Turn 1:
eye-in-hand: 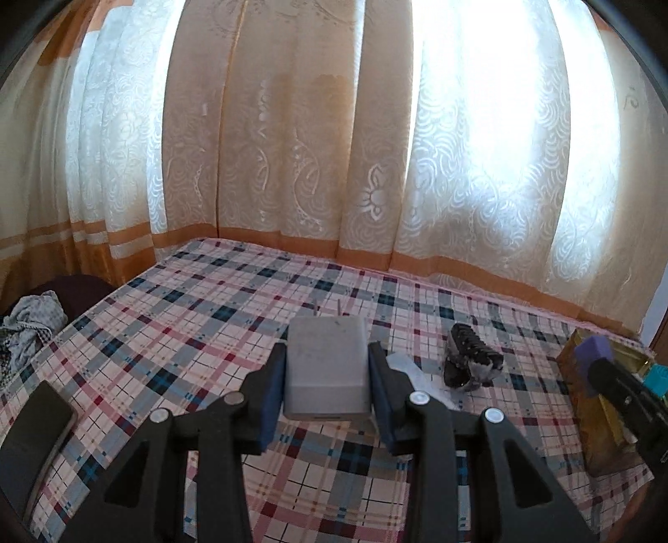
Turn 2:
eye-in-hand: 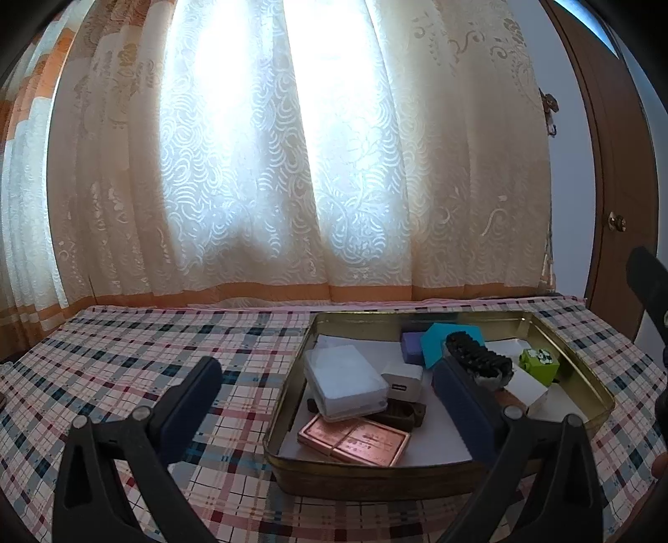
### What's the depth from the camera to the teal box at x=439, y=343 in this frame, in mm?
228

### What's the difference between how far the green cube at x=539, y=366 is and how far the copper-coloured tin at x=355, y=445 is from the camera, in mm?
28

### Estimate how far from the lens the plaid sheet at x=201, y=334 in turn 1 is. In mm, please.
230

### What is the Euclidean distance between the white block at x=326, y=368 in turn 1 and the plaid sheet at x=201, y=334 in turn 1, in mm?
178

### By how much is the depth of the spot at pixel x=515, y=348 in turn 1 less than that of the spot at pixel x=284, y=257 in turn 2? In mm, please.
158

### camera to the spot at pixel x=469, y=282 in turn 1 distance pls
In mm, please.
383

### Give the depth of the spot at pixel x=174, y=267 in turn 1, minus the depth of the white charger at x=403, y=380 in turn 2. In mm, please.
147

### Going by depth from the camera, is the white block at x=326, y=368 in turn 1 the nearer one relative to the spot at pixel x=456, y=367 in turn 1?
Yep.

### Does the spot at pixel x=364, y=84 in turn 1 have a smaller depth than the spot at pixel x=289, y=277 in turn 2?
Yep.

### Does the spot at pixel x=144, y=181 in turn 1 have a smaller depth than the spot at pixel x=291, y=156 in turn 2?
Nope.

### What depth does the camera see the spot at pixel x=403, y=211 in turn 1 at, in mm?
342

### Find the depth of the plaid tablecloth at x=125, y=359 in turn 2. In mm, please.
274

